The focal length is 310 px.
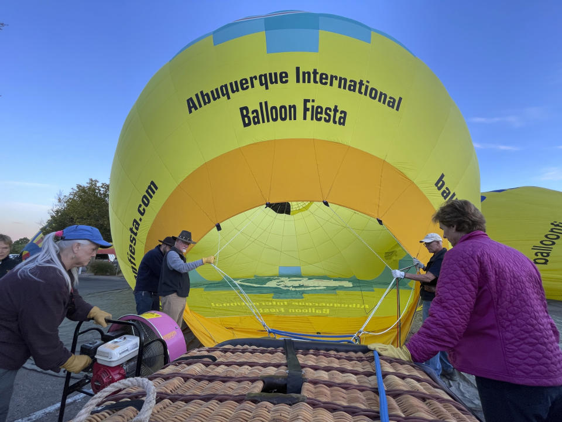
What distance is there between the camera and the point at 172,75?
4141 millimetres

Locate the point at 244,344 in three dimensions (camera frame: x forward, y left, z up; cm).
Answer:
(156, 18, -68)

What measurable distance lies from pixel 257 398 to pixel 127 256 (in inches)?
158

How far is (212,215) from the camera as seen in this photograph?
12.2ft

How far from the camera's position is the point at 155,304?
4.14 metres

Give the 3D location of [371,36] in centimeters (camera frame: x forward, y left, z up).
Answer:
(391, -115, 222)

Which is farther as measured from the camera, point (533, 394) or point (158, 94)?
point (158, 94)

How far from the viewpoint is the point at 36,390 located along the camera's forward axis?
2941 mm

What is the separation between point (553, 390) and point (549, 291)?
8.15 metres

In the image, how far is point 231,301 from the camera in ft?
18.9

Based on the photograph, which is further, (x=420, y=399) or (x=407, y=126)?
(x=407, y=126)

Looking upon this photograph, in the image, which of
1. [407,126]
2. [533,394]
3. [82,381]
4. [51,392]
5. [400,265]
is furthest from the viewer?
[400,265]

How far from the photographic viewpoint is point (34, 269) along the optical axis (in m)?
1.67

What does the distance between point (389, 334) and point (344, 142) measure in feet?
8.67

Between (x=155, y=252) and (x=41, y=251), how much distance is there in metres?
2.23

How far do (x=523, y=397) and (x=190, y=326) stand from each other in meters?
3.60

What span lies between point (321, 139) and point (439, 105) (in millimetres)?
1749

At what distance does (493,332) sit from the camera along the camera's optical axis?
128 centimetres

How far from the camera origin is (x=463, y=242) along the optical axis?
1436 millimetres

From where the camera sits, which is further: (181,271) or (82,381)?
(181,271)

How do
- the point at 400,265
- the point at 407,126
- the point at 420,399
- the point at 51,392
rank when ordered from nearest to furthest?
the point at 420,399 → the point at 51,392 → the point at 407,126 → the point at 400,265

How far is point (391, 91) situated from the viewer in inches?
144

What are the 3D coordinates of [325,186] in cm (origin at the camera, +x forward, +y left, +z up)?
(362, -53, 29)
